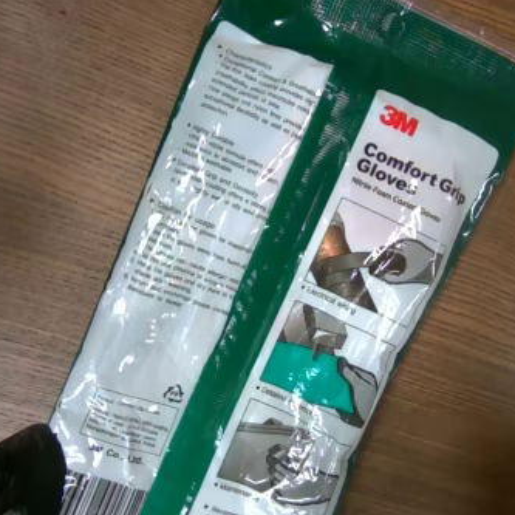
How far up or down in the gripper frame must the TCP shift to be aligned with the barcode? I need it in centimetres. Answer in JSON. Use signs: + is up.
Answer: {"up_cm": -11.0}
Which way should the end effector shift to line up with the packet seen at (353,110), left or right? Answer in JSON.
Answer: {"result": "right"}
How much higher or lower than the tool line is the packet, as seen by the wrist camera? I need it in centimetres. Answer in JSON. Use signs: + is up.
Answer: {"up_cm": 4.2}
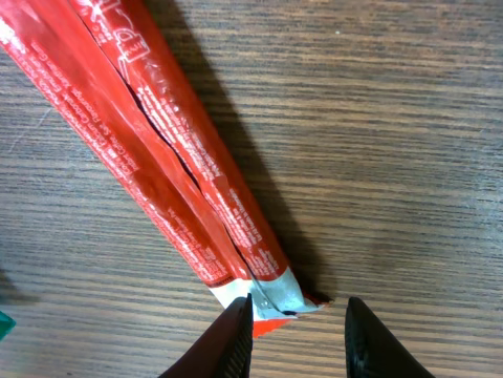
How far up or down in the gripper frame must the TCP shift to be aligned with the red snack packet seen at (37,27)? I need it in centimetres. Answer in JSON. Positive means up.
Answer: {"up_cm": 7.2}
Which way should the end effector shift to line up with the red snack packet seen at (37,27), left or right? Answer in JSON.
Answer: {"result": "left"}
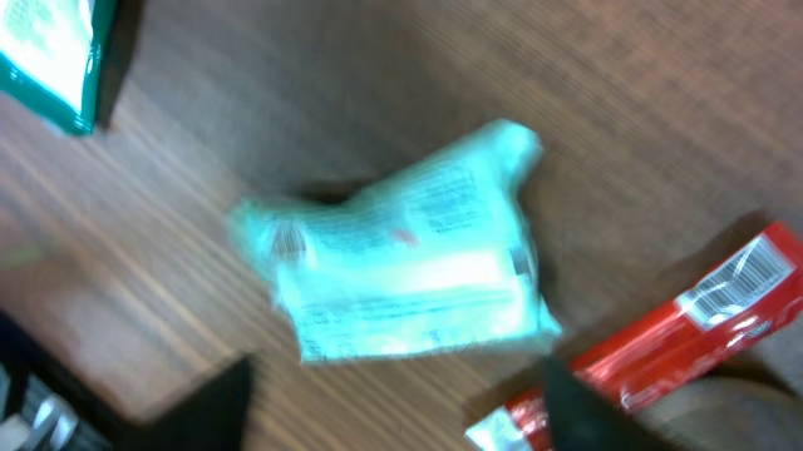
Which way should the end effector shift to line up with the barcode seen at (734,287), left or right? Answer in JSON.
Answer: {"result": "right"}
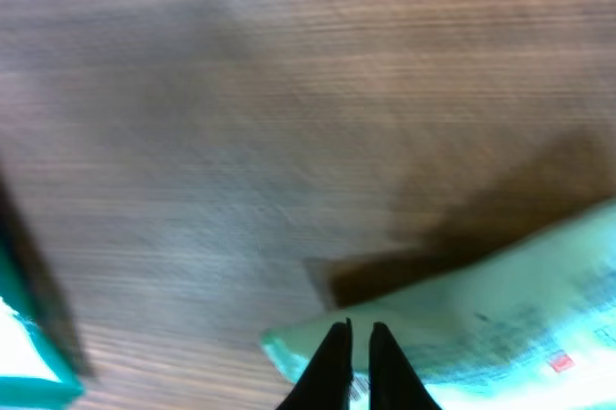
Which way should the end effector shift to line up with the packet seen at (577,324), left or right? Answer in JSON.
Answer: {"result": "right"}
